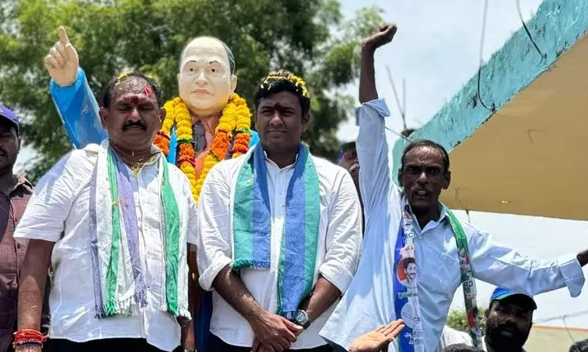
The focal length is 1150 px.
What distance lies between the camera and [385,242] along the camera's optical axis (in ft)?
15.7

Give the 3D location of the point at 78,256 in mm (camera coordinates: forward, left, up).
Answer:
(4399, 818, -305)

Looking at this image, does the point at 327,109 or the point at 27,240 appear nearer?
the point at 27,240

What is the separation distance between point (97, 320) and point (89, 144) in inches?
38.6

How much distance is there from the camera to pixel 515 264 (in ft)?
16.1

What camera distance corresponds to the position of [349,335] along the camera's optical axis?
4.52 metres

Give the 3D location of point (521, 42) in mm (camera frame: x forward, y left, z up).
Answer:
(6163, -1228, 720)

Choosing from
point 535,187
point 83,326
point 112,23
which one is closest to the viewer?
point 83,326

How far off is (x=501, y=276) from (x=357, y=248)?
0.66 m

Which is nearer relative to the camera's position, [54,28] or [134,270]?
[134,270]

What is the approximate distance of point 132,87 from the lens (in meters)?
4.62

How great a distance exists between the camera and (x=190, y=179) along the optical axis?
5503 mm

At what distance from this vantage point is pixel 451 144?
7.31m

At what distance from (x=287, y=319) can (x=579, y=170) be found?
3969 millimetres

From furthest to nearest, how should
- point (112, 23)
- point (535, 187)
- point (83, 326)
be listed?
point (112, 23) > point (535, 187) > point (83, 326)

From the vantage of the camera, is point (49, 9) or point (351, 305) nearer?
point (351, 305)

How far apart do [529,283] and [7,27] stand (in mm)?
11451

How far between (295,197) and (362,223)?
714mm

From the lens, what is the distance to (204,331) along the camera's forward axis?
488cm

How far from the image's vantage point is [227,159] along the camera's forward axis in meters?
5.32

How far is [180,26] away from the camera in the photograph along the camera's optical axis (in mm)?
14039

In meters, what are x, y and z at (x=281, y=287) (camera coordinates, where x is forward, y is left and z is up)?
(4.54, 0.05, -0.44)

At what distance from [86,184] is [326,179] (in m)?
1.00
